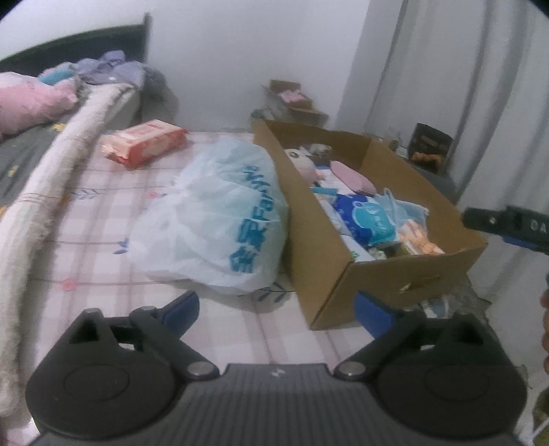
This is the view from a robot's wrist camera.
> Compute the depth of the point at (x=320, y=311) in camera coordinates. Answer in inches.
Roughly 10 inches.
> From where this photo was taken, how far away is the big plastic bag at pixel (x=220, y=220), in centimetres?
Roughly 25 centimetres.
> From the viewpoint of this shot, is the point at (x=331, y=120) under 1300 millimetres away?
No.
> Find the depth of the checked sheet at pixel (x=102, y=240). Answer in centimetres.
Roughly 31 centimetres.
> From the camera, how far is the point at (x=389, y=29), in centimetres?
Roughly 122 centimetres.
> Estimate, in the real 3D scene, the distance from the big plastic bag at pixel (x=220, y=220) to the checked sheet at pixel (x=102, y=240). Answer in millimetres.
Roughly 208 millimetres.
